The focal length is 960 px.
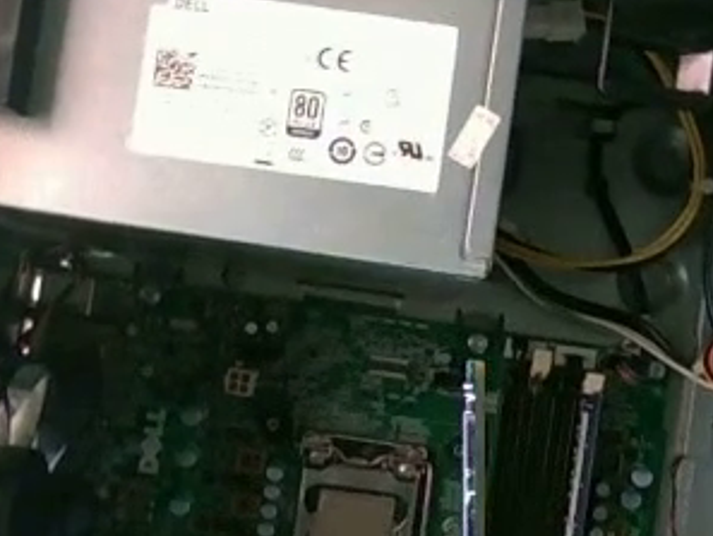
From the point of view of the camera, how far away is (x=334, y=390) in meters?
0.378

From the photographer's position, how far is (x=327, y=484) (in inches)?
14.56

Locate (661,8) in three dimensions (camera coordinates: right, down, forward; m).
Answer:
(0.078, -0.066, 0.242)

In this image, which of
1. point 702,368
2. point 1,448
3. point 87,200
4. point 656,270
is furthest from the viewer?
point 656,270

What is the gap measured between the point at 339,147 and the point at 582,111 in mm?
184

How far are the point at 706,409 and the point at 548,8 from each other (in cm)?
17.7

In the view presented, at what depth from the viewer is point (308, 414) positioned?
377 mm

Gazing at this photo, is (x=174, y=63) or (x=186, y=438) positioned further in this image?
(x=186, y=438)

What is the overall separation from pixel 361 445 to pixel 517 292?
89 mm

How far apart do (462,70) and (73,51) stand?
97 millimetres

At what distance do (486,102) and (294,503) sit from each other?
0.196 m

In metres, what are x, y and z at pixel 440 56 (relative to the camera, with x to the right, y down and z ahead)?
(0.021, -0.053, 0.243)

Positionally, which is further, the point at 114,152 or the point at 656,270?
the point at 656,270

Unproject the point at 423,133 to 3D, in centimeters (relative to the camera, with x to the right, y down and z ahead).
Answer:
(1.7, -3.3, 24.2)

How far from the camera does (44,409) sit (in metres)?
0.301

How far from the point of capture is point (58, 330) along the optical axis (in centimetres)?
32.8

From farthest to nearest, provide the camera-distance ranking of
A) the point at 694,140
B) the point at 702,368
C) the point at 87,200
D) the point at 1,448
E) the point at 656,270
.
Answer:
the point at 656,270 → the point at 702,368 → the point at 694,140 → the point at 1,448 → the point at 87,200

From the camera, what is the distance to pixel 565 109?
1.294 ft

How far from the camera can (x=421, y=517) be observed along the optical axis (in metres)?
0.368

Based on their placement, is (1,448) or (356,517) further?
(356,517)

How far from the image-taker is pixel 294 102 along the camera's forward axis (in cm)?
24.3

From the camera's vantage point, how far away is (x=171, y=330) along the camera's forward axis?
1.252 ft

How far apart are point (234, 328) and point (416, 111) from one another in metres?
0.166
